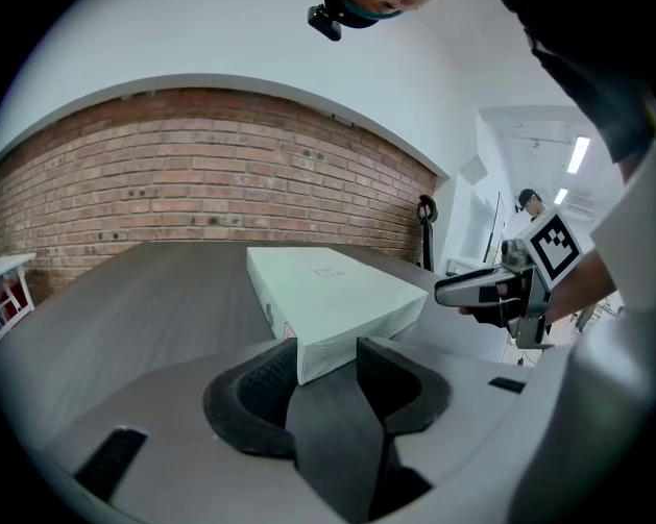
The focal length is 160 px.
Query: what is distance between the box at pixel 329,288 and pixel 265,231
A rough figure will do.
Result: 61 cm
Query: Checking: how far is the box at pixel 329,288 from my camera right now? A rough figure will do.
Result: 18 cm
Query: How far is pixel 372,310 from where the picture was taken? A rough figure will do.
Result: 15 cm
